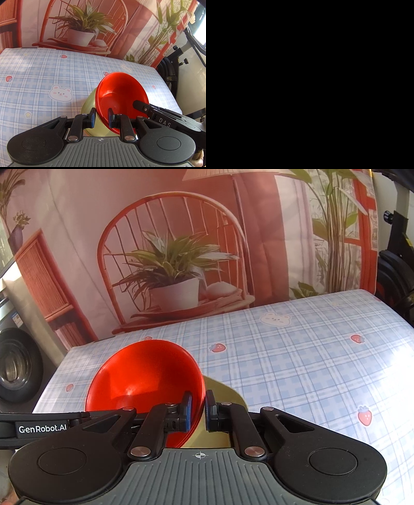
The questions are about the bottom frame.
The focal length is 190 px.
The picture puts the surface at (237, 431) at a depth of 6.9 cm.
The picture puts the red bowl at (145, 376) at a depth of 18.4 cm.
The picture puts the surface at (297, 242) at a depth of 42.5 cm.
